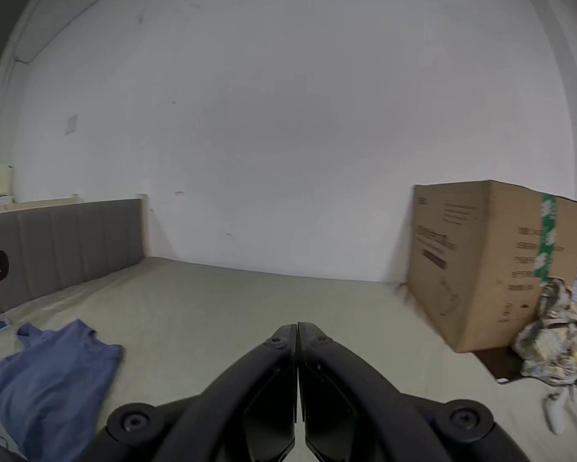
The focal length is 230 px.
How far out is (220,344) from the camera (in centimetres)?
57.9

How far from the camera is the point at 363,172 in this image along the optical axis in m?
1.051

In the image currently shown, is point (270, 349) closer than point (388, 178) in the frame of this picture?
Yes

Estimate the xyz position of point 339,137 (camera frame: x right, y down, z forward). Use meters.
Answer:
(0.243, -0.450, 1.042)

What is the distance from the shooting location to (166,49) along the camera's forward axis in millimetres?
1116

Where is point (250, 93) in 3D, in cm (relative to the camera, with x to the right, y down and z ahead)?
(-21.2, -72.3, 108.1)

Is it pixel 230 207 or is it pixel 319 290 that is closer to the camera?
pixel 319 290

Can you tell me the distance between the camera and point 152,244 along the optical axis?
1335 mm

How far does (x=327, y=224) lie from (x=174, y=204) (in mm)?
883

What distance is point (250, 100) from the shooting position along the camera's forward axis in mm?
1087

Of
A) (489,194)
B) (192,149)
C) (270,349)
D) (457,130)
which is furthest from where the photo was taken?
(192,149)

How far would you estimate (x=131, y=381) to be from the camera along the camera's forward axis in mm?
377

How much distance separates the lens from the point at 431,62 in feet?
2.852

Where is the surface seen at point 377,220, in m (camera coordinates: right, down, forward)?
(0.434, -0.051, 1.078)

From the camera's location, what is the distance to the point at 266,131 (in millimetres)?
1101

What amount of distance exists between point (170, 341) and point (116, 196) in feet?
4.275

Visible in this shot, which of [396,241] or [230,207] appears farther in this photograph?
[230,207]

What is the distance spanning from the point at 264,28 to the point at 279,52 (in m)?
0.219

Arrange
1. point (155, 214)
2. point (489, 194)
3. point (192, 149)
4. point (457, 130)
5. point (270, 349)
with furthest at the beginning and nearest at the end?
1. point (155, 214)
2. point (192, 149)
3. point (457, 130)
4. point (489, 194)
5. point (270, 349)

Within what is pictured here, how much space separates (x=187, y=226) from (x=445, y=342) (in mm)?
1334

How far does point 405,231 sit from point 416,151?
0.407 metres

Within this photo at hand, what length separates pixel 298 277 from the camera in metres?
1.142

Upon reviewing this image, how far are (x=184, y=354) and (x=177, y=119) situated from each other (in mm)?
1238
